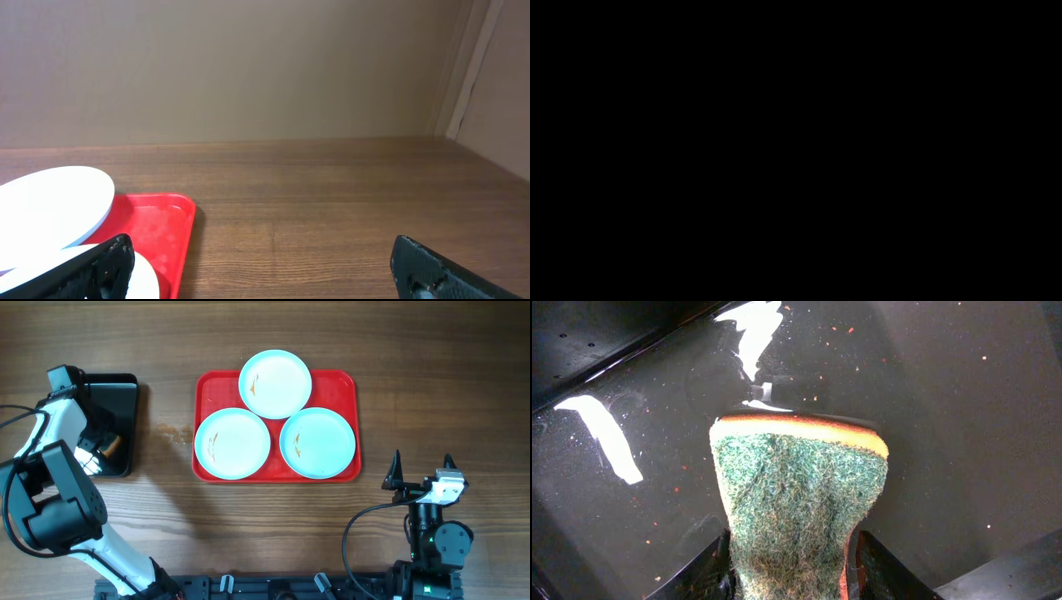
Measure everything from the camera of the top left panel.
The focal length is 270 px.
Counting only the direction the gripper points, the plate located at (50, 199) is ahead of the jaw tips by 25.6cm.
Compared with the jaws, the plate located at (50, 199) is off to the left.
